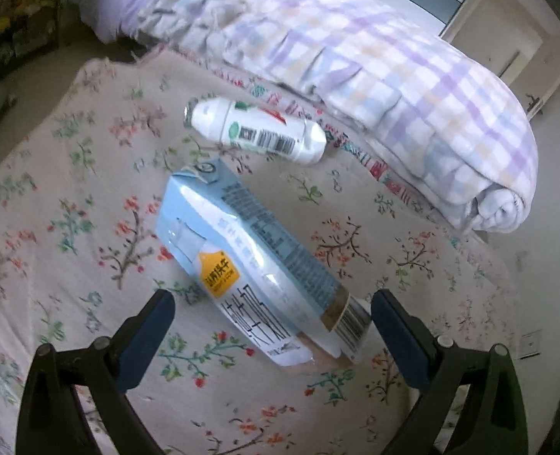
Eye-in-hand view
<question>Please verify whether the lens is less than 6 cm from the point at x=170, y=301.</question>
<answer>No.</answer>
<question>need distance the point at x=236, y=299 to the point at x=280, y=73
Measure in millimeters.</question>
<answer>227 mm.</answer>
